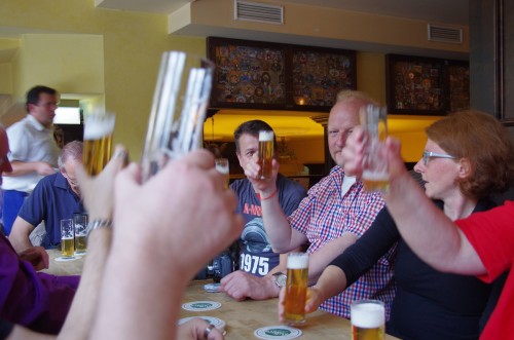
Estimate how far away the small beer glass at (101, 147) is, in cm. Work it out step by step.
Edges: (101, 111), (93, 176)
Actual size ~ 11.7 cm
Size in pixels = sqrt((101 - 93)**2 + (176 - 111)**2) = 65 px
Focal length ~ 560 px
Depth = focal length * actual size / size in pixels = 560 * 11.7 / 65 = 100.8 cm
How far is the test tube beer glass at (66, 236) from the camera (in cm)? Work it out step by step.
Edges: (67, 218), (67, 258)
Actual size ~ 15.7 cm
Size in pixels = 258 - 218 = 40 px
Depth = focal length * actual size / size in pixels = 560 * 15.7 / 40 = 219.8 cm
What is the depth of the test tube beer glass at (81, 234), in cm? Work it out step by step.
Edges: (80, 213), (82, 255)
Actual size ~ 17.4 cm
Size in pixels = sqrt((82 - 80)**2 + (255 - 213)**2) = 42 px
Depth = focal length * actual size / size in pixels = 560 * 17.4 / 42 = 232.0 cm
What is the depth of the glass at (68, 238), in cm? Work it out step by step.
Edges: (67, 218), (68, 258)
Actual size ~ 15.7 cm
Size in pixels = sqrt((68 - 67)**2 + (258 - 218)**2) = 40 px
Depth = focal length * actual size / size in pixels = 560 * 15.7 / 40 = 219.8 cm
